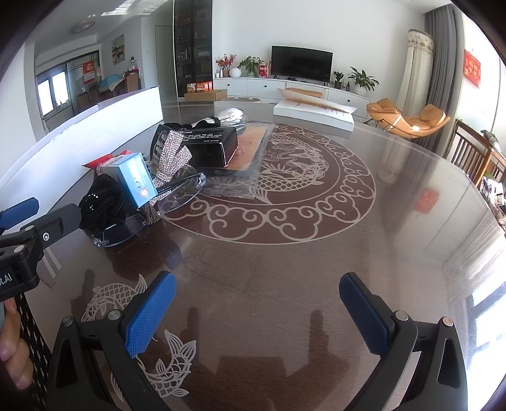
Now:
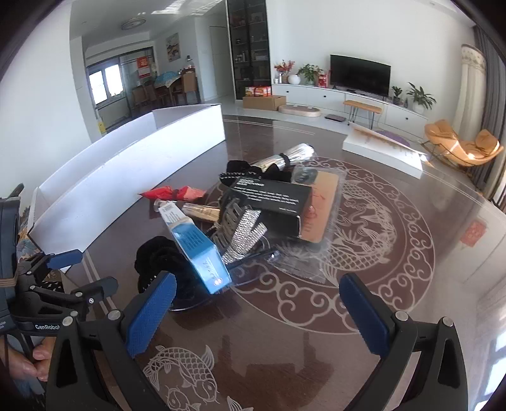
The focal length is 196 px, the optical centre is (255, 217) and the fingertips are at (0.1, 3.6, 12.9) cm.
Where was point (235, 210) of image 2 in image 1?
[162, 138]
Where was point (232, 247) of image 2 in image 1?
[160, 169]
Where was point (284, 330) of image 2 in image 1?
[218, 246]
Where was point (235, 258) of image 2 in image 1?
[163, 181]
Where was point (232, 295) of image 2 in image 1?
[164, 223]
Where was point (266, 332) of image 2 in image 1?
[199, 250]
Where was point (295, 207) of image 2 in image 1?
[218, 139]
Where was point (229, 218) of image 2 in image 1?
[158, 149]
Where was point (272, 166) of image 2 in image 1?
[201, 121]
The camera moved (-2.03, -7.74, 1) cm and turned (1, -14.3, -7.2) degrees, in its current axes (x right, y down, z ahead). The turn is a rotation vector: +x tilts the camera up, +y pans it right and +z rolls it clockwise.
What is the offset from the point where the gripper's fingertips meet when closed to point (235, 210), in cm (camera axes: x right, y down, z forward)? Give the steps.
Same point in image 1: (162, 138)
Lens distortion: too large to triangulate
Depth by eye ≈ 17.0 cm
Right of the camera = (x − centre x) × depth / focal length = (235 − 255) × 17.0 / 196 = -1.7 cm
Down from the camera = (y − centre y) × depth / focal length = (210 − 217) × 17.0 / 196 = -0.6 cm
From the fingertips = (right, down, depth) − fingertips = (-1.7, -0.6, 17.0) − (0.1, 3.6, 12.9) = (-1.8, -4.2, 4.1) cm
Would closing now pinch that exact spot? no
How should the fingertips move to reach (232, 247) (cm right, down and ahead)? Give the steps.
Same point in image 1: (160, 169)
Lens distortion: too large to triangulate
Depth by eye ≈ 17.0 cm
Right of the camera = (x − centre x) × depth / focal length = (232 − 255) × 17.0 / 196 = -2.0 cm
Down from the camera = (y − centre y) × depth / focal length = (247 − 217) × 17.0 / 196 = 2.6 cm
From the fingertips = (right, down, depth) − fingertips = (-2.0, 2.6, 17.0) − (0.1, 3.6, 12.9) = (-2.1, -1.0, 4.1) cm
Would closing now pinch that exact spot? no
